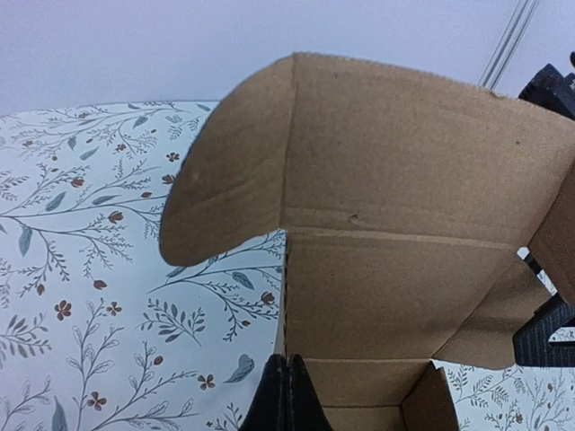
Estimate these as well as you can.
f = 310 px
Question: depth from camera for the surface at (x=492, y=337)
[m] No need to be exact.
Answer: Around 0.13 m.

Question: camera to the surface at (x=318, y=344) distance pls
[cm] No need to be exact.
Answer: Its depth is about 14 cm.

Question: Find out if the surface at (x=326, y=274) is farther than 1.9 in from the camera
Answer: Yes

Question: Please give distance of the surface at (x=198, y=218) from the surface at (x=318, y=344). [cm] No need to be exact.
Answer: It comes to 10 cm.

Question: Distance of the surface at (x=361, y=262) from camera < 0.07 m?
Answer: No

